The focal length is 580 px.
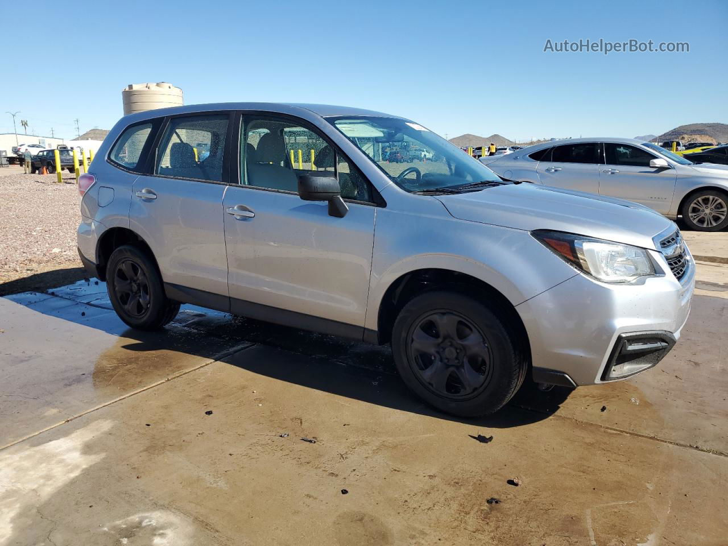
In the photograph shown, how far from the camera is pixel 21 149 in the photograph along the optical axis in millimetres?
55469

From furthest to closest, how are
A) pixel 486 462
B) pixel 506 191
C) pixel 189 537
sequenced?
pixel 506 191, pixel 486 462, pixel 189 537

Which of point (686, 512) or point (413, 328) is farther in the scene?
point (413, 328)

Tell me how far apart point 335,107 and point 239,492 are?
275 centimetres

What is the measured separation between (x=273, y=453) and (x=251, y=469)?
0.17m

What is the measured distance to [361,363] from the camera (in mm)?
4246

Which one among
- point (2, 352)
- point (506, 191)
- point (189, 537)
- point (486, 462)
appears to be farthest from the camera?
point (2, 352)

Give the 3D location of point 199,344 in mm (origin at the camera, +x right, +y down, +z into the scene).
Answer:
(-1316, 577, 4645)

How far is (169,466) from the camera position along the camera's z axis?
289 centimetres

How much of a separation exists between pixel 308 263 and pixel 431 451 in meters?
1.41

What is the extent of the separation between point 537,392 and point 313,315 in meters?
1.54

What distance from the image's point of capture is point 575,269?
9.62ft

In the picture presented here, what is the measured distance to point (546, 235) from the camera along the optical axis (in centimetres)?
302

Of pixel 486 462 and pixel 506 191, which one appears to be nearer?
pixel 486 462

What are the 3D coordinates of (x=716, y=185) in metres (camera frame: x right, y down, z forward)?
(5.90, -1.46, 9.69)

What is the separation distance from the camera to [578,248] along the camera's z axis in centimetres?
295

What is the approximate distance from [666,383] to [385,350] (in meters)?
1.98

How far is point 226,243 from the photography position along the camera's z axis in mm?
4113

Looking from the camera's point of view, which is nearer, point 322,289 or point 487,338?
point 487,338

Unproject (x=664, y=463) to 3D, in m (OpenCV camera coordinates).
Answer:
(1.52, 0.96, 2.92)

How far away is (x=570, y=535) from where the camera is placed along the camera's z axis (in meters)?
2.39

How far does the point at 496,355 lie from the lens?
123 inches

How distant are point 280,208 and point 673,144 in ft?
99.4
